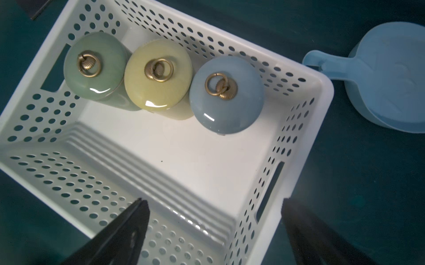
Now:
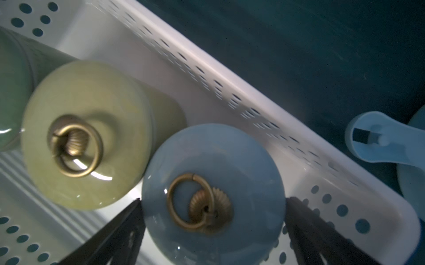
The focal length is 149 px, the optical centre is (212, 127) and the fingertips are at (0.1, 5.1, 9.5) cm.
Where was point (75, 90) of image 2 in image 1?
[155, 49]
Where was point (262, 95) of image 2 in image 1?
[247, 41]
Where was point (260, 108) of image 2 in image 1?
[247, 48]
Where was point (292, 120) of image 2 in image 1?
[266, 51]
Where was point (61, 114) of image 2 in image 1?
[150, 59]
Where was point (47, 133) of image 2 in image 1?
[144, 69]
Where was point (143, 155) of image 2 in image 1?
[191, 72]
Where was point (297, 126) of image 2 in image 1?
[270, 54]
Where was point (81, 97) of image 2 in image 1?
[158, 51]
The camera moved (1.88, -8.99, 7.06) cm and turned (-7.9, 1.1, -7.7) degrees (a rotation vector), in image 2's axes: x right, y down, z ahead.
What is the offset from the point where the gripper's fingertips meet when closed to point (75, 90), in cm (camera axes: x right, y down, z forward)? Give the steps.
In image 1: (155, 49)
Lens distortion: small
With the camera's turn undone = (155, 49) rotated by (7.9, -1.1, 7.7) degrees = (160, 12)
Disparity in x = 160 − 75 = 85 px
Pixels from centre = 160 − 212 = -52 px
Depth = (focal length × move right − pixels from centre × move ahead) / disparity = (149 × 1.88 − (-52) × 7.06) / 85 = (280.12 − (-367.12)) / 85 = 647.24 / 85 = 7.6 cm
Right of the camera ≈ -7.0 cm
Down from the camera ≈ -1.7 cm
From the fingertips = (right, down, depth) − fingertips = (-7.0, -1.7, 7.6) − (0.1, 5.1, 9.5) = (-7.1, -6.8, -1.9) cm
Between the fingers? no
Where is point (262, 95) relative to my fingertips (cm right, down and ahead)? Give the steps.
In image 1: (247, 41)
Lens distortion: small, but non-square pixels can throw off triangulation
Estimated depth ≈ 7.9 cm
Right of the camera ≈ 2.7 cm
Down from the camera ≈ -1.5 cm
From the fingertips = (right, down, depth) − fingertips = (2.7, -1.5, 7.9) − (0.1, 5.1, 9.5) = (2.6, -6.6, -1.6) cm
Between the fingers? no
